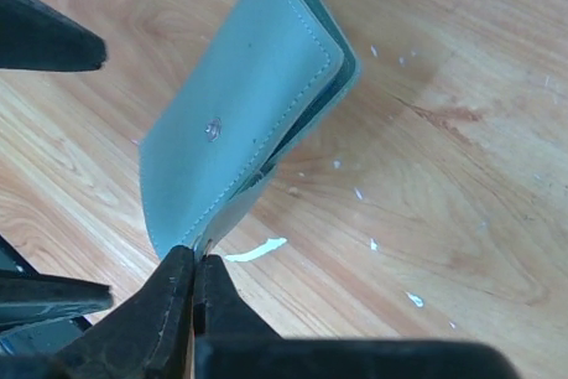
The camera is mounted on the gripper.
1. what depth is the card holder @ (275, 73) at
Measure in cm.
roughly 17.1 cm
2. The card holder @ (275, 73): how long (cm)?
roughly 10.4 cm
